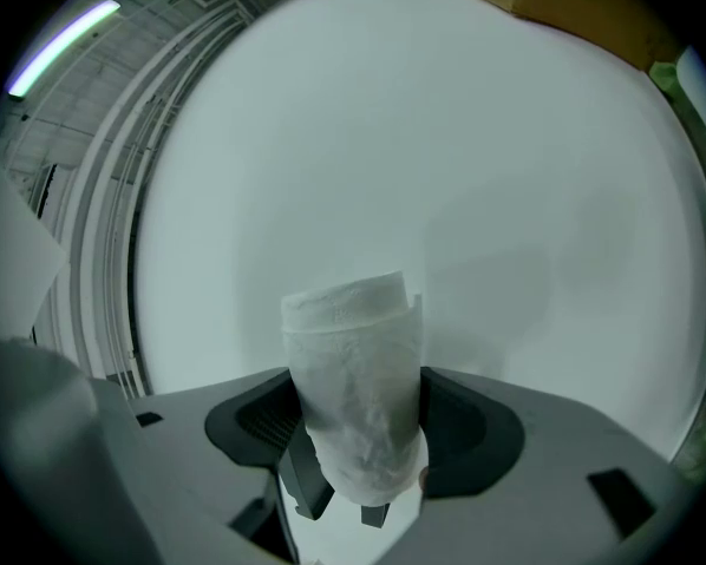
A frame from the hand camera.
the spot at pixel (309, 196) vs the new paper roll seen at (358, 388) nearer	new paper roll seen at (358, 388)
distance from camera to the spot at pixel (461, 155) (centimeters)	16
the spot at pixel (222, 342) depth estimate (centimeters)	26
